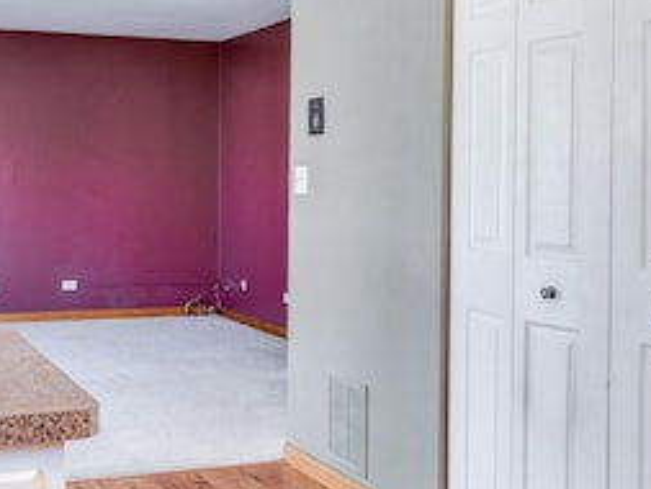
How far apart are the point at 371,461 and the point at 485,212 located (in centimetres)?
105

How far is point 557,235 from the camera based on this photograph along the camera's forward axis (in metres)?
2.67

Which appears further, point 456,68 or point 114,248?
point 114,248

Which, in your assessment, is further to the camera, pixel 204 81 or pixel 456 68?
pixel 204 81

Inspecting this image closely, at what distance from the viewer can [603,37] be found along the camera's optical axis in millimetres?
2495

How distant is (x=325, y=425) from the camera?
3.85m

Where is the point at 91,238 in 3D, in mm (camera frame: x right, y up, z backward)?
(-2015, 56, -8509)

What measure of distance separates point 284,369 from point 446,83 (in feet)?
11.7

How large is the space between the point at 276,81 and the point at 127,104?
5.06 ft

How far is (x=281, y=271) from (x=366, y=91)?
4.28 meters

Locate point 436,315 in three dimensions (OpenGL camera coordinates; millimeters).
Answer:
(335, -215, -3157)

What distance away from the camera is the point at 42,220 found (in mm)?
8312

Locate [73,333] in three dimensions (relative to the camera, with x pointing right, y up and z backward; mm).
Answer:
(-1968, -690, -7734)

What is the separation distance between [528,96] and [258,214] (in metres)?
5.53

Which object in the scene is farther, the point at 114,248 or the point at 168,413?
the point at 114,248

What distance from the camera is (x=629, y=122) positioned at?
2.43 meters

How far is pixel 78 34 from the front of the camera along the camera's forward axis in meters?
8.32

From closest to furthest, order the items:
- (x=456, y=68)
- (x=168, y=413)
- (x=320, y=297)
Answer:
(x=456, y=68), (x=320, y=297), (x=168, y=413)

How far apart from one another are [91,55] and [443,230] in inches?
237

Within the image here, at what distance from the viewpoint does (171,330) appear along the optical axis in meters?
7.93

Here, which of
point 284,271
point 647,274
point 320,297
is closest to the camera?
point 647,274

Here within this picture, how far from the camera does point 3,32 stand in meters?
8.05

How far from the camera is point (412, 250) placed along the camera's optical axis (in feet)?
10.7
